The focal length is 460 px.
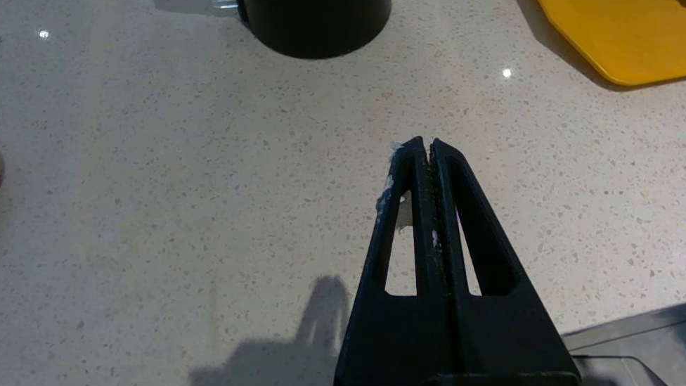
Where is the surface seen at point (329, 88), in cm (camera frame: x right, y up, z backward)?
(-1.1, 8.6, -37.5)

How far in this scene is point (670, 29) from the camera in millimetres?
380

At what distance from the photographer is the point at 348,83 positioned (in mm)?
377

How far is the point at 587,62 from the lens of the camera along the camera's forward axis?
37.2cm

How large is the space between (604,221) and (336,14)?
0.833ft

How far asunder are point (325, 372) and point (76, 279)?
17.7cm

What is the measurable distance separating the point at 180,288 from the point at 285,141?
127mm

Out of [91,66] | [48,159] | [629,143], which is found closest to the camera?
[629,143]

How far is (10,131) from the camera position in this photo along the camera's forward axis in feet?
1.235

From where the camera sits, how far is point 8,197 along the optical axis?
13.83 inches

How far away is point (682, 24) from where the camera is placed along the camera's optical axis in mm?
381

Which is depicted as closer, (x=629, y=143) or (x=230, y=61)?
(x=629, y=143)

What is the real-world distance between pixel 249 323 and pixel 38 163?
0.683 feet

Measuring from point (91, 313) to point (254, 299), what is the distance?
0.103 metres

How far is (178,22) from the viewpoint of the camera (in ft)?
1.366

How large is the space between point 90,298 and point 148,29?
0.773ft

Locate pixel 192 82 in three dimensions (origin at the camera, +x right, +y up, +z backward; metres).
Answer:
(-0.123, 0.091, -0.386)

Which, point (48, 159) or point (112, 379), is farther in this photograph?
point (48, 159)

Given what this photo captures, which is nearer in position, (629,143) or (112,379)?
(112,379)

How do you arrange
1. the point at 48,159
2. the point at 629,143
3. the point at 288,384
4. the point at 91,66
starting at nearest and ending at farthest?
the point at 288,384 < the point at 629,143 < the point at 48,159 < the point at 91,66

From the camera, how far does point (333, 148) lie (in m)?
0.351

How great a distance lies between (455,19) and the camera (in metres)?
0.403

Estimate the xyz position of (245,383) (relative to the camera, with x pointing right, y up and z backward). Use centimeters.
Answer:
(-5.8, -11.4, -28.4)
